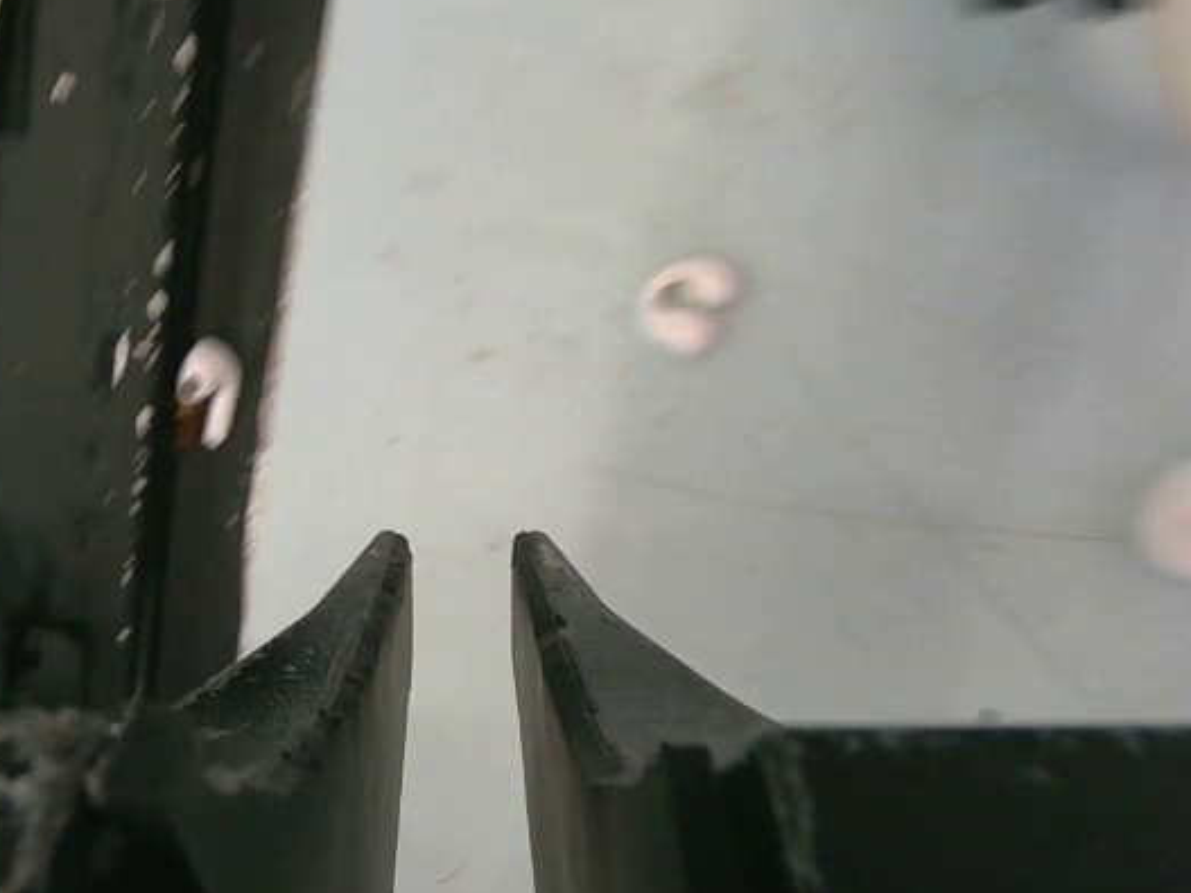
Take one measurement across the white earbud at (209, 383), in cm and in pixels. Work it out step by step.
Physical size ≈ 3.2 cm
Edges: (209, 337), (209, 446)
Apparent size = 446 − 337 = 109 px
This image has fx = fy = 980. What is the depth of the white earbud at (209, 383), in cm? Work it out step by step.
Distance = focal length × physical size / apparent size = 980 × 3.2 / 109 = 28.8 cm
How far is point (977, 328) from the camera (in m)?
0.29
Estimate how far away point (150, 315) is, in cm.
27.1
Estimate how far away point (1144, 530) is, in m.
0.30
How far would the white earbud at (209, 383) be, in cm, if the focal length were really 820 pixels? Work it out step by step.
Distance = focal length × physical size / apparent size = 820 × 3.2 / 109 = 24.1 cm
